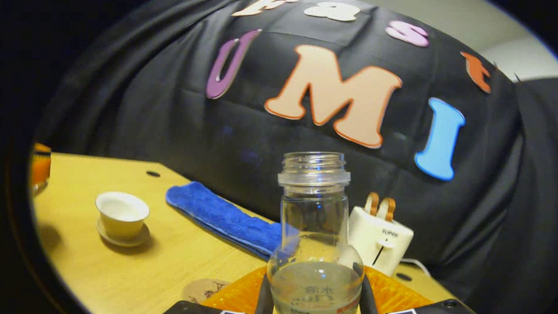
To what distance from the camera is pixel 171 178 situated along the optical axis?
0.660m

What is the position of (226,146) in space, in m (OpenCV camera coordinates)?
(-0.198, -0.047, 0.695)

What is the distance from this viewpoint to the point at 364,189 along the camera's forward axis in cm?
56.6

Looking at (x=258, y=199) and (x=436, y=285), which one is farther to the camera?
(x=258, y=199)

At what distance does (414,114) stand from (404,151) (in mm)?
170

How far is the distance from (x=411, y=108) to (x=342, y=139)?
0.303 m

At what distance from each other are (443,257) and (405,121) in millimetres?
641

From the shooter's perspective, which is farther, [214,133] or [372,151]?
[214,133]

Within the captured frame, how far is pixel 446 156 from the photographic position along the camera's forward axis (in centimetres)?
49.0

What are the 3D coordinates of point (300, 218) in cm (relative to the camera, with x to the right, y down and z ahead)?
(1.2, 4.2, 10.7)

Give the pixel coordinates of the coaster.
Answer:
(205, 289)

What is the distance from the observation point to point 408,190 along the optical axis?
0.519 m

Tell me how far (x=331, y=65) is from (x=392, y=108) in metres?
0.295

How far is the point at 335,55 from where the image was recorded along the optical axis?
0.633 m

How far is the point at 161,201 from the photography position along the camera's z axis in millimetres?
434

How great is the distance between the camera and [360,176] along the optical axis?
1.882 ft

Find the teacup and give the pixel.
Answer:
(121,214)

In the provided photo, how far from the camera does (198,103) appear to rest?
0.686 metres

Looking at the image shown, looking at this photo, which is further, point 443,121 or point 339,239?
point 443,121
